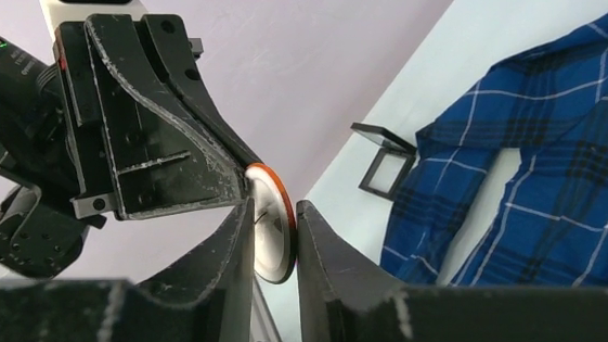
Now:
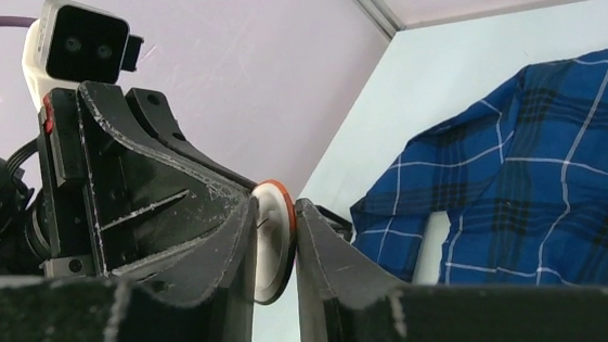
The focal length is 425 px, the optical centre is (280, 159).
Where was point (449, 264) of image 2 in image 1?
[509, 204]
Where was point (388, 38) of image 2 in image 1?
out of view
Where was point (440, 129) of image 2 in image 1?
[532, 55]
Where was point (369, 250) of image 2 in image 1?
[427, 177]
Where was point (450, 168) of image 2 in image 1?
[534, 101]
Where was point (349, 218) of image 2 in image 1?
[414, 143]
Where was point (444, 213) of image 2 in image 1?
[517, 150]
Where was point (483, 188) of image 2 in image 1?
[567, 128]
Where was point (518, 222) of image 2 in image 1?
[599, 171]
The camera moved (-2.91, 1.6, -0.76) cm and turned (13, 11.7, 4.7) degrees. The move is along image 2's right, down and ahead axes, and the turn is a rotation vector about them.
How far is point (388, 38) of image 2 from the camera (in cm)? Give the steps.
Match in image 1: out of view, so can't triangulate
Depth ≈ 78.6 cm
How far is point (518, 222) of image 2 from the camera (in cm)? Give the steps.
Match in image 1: (599, 171)
Lens distortion: too large to triangulate
Depth ≈ 39.0 cm
